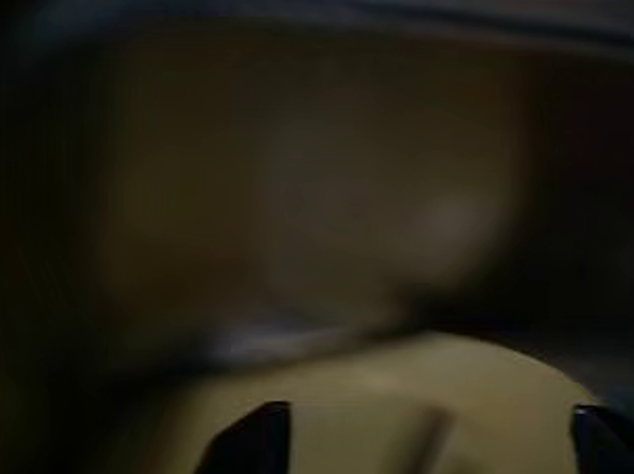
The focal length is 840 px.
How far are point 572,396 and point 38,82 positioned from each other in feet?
0.777

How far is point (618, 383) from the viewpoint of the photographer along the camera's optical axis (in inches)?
15.55

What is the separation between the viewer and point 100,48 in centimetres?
30.6

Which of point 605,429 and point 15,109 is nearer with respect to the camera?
point 605,429

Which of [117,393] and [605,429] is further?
[117,393]

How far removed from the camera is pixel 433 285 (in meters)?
0.392

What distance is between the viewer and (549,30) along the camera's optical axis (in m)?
0.334

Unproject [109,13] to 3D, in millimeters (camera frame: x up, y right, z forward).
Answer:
(79, -74, 310)

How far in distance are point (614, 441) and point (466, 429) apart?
239 millimetres

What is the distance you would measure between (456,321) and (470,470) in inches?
4.10

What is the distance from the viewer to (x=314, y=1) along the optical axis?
33.2cm

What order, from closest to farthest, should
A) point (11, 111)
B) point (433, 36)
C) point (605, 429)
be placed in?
point (605, 429)
point (11, 111)
point (433, 36)

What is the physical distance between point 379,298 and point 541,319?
3.14 inches

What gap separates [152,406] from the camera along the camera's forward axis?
0.369 m

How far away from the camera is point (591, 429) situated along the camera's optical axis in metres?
0.101

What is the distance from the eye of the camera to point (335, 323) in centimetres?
40.4

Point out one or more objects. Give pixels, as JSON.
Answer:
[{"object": "yellow plate", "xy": [364, 472]}]

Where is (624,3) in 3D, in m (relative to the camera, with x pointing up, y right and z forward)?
(0.093, 0.123, 0.338)
